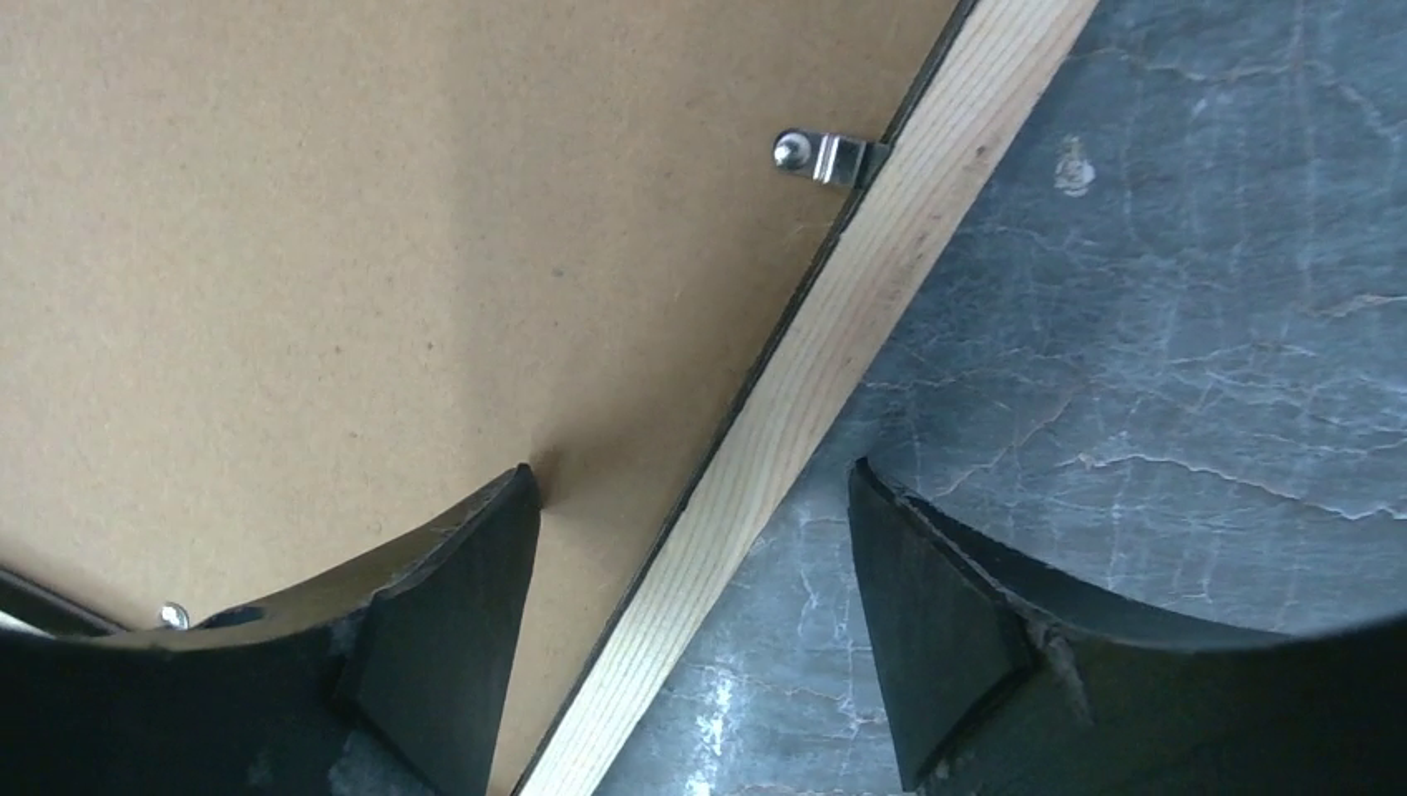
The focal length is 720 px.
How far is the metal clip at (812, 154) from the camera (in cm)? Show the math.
Real span ≈ 1.9 cm
Endpoints: (773, 147), (879, 168)
Span in pixels = √((879 − 773)² + (168 − 147)²) = 108 px
Depth = focal length × real span / span in pixels = 720 × 1.9 / 108 = 12.7 cm
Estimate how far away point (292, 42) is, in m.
0.134
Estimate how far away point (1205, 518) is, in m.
0.143
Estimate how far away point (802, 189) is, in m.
0.130
